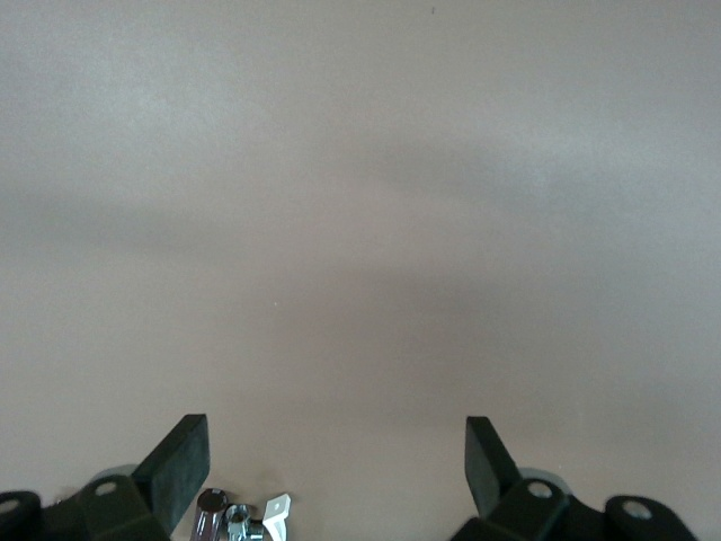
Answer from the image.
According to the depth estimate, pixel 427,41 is 33 cm from the camera.
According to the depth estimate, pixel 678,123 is 36 cm from the camera.
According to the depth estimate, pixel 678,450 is 48 cm from the camera.
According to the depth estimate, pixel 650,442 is 47 cm from the camera.
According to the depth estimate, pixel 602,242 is 39 cm from the camera.
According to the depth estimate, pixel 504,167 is 36 cm from the camera.
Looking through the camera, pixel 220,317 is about 38 cm away.
